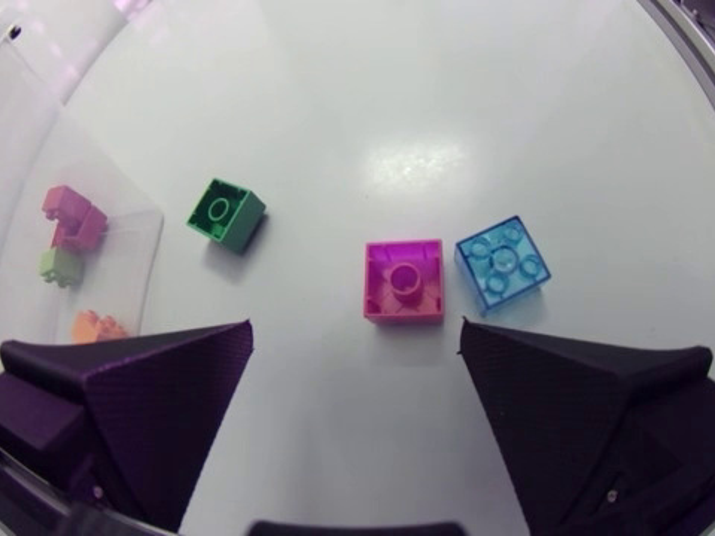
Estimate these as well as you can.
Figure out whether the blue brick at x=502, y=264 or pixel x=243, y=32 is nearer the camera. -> The blue brick at x=502, y=264
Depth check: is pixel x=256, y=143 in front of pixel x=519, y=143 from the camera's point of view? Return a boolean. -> False
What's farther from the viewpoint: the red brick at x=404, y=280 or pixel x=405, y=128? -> Pixel x=405, y=128
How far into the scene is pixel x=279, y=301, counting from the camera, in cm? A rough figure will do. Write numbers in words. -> Seventeen centimetres
